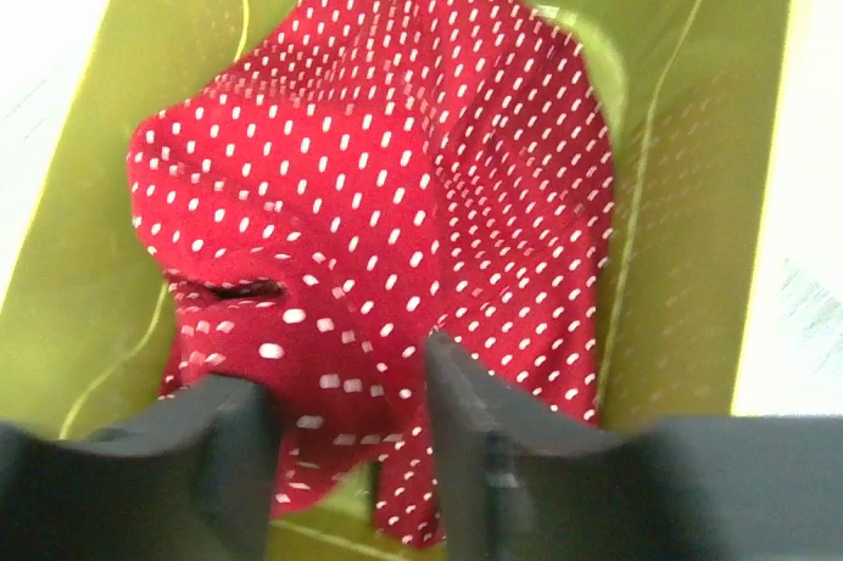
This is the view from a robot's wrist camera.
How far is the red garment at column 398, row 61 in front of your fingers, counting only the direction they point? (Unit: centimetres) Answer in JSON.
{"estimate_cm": 21.8}
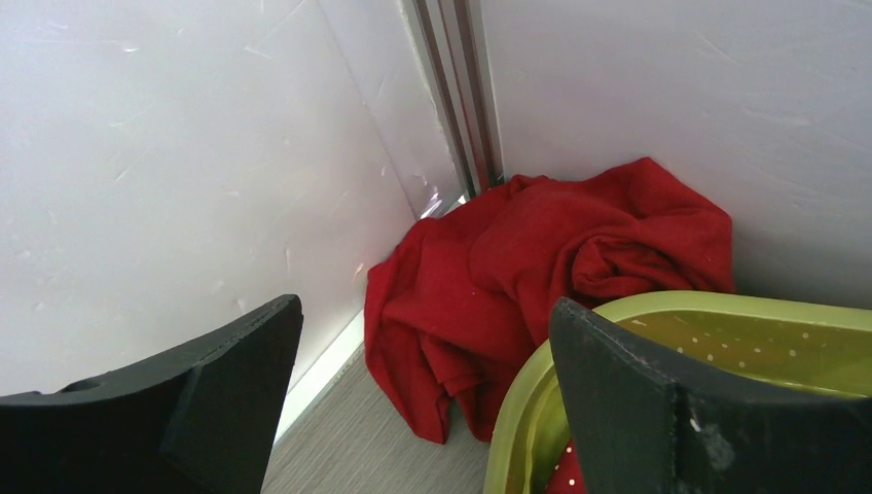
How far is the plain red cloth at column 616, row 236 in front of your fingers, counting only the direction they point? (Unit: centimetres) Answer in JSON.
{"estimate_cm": 7.1}
